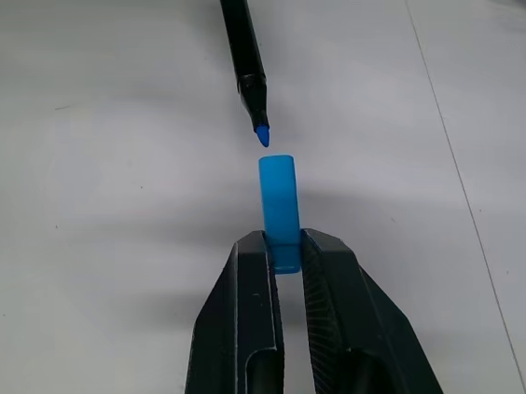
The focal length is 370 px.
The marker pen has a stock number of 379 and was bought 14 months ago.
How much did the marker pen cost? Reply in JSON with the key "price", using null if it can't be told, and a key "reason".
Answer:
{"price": null, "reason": "The photo doesn't show what the pen cost, so I can't tell."}
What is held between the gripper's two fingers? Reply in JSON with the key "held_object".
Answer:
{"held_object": "a small blue cap-like piece"}
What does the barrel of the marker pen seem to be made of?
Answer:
Black plastic
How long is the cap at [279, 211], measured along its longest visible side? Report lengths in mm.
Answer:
Roughly 32 mm
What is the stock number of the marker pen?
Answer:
379
